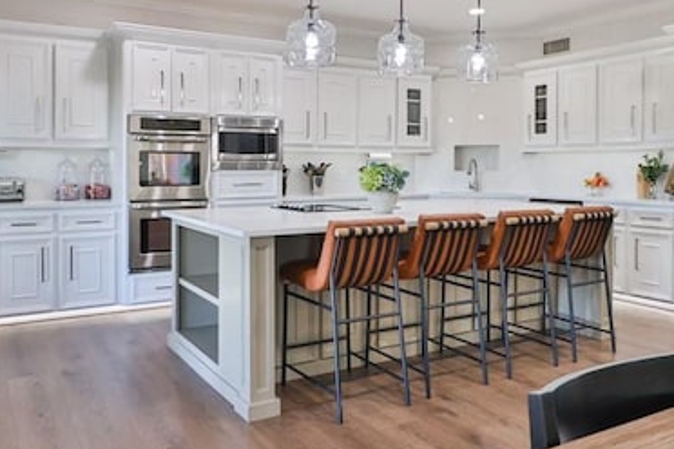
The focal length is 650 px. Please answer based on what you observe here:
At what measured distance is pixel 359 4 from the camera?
230 inches

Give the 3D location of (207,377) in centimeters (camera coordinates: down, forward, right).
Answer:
(84, 358, -71)

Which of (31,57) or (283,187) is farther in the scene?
(283,187)

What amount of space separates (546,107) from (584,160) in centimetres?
66

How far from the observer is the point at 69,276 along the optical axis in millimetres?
5114

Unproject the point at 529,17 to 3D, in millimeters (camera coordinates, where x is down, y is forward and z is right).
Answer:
(-2042, 6296, 1894)

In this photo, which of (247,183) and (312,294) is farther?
(247,183)

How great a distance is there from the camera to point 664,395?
4.34ft

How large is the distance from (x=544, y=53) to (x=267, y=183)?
131 inches

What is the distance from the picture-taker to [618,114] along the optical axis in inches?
234

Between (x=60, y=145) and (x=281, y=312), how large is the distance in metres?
2.75

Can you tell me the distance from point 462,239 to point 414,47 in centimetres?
134

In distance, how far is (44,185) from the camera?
17.6 ft

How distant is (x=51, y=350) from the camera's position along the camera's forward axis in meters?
4.20

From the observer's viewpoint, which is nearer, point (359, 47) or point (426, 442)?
point (426, 442)

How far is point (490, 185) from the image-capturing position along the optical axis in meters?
7.31

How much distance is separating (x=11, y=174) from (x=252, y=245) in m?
3.20

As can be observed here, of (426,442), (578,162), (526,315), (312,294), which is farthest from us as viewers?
(578,162)

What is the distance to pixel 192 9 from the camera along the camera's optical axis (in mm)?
5818

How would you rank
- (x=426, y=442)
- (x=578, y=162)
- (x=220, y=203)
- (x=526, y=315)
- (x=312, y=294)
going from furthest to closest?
(x=578, y=162), (x=220, y=203), (x=526, y=315), (x=312, y=294), (x=426, y=442)

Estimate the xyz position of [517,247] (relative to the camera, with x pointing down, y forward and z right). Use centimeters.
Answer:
(13, 378, 104)

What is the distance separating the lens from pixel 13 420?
3.05 metres

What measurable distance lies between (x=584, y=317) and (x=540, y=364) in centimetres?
89
